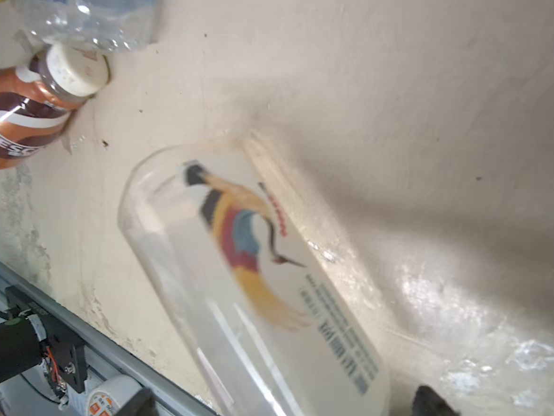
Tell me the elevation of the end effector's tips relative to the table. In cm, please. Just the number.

7.3

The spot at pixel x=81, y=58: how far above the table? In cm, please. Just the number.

2.0

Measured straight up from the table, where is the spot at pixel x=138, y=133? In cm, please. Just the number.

0.0

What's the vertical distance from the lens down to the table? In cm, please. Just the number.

13.7

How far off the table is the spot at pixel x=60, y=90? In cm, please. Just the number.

2.9

